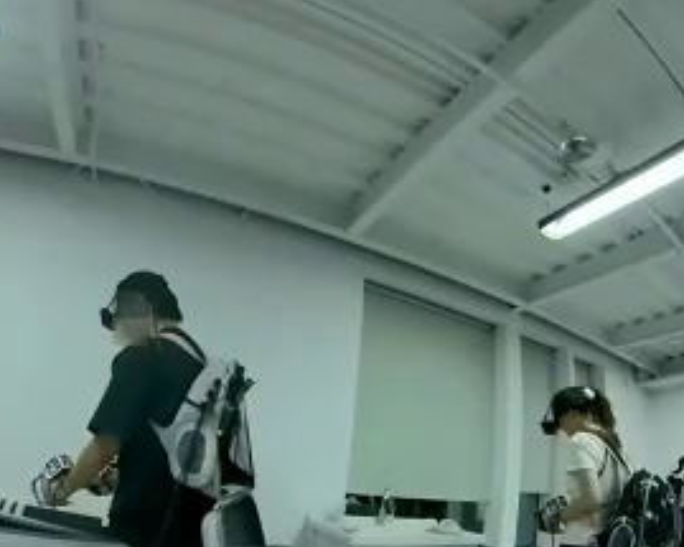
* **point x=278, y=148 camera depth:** 2.33 m.
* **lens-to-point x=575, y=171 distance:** 2.24 m.
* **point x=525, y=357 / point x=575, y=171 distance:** 2.04 m.
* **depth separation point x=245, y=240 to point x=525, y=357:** 1.12 m.
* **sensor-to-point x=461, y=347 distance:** 3.29 m.
